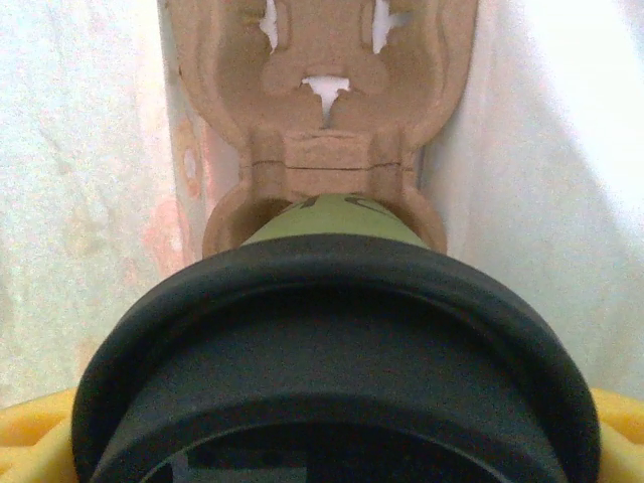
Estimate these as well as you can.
Q1. Compute the depth of the surface at column 271, row 39 in camera coordinates.
A1. 15.0 cm

Q2. The brown pulp carrier at column 322, row 151 is how far from the surface at column 594, row 364?
A2. 21.8 cm

Q3. Find the difference in distance from the camera, the surface at column 594, row 364 versus the brown pulp carrier at column 322, row 151.
A3. 9.0 cm

Q4. Please tell me the depth of the black lid at column 332, row 333 as seen from the camera.
A4. 5.1 cm

Q5. closest to cam between the surface at column 508, row 457 and the surface at column 296, row 103?
A5. The surface at column 508, row 457

Q6. What's the length of the vector from the black lid at column 332, row 333 to the surface at column 271, row 39?
A6. 13.5 cm

Q7. Estimate depth: the surface at column 411, row 200.
A7. 15.6 cm

Q8. Give me the range from the camera to the surface at column 417, row 53.
A8. 14.5 cm

